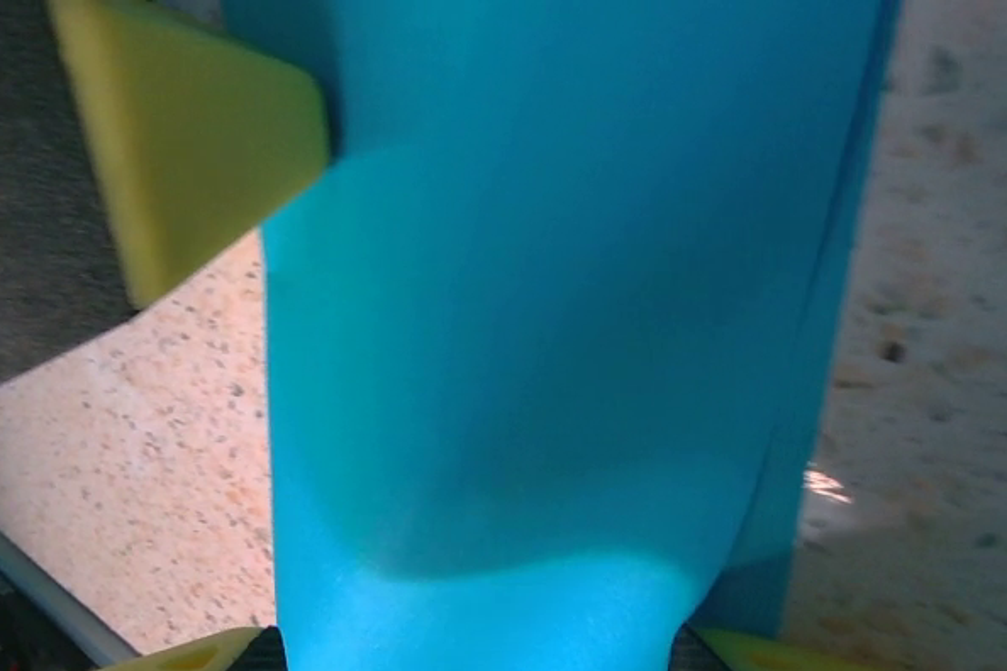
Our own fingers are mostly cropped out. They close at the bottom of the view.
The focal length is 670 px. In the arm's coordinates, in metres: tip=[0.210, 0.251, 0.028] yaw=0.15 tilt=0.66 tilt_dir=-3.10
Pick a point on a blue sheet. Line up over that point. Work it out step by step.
Blue sheet: pixel (556, 278)
Spot straight below the gripper: (554, 586)
Offset right in the image ≈ -0.001 m
Offset up in the image ≈ 0.051 m
Image right, in the arm's axes = (cos(yaw), sin(yaw)) = (cos(0.15), sin(0.15)) = (0.989, 0.149)
Image up, in the arm's axes = (-sin(yaw), cos(yaw)) = (-0.149, 0.989)
Move = offset right × image right + offset up × image up = -0.001 × (0.989, 0.149) + 0.051 × (-0.149, 0.989) = (-0.009, 0.050) m
Goal = tip + move = (0.210, 0.251) + (-0.009, 0.050) = (0.201, 0.301) m
Distance to move = √((-0.009)² + 0.050²) = 0.051 m
Lined up already (within 0.02 m)? 0.051 ≥ 0.02, so no
